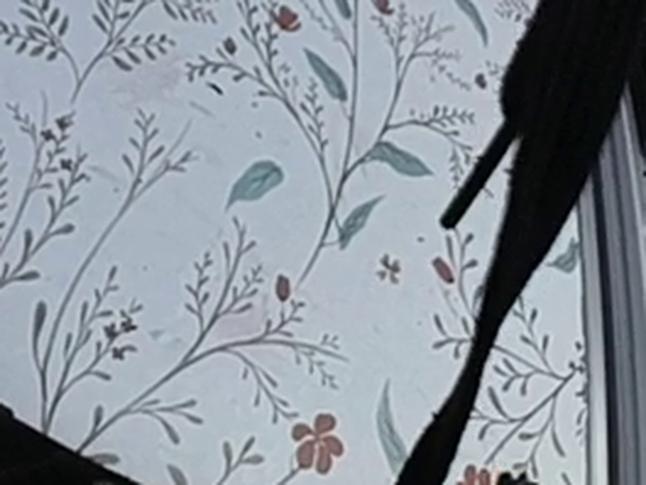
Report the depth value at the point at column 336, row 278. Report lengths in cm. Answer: 26.9 cm.
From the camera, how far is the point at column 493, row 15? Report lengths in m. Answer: 0.387 m.
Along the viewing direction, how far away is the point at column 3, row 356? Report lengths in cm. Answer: 19.7 cm.
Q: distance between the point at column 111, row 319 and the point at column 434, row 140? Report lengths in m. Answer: 0.157 m.
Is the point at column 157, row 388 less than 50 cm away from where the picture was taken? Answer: Yes.
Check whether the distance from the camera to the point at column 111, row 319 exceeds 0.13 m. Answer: Yes.
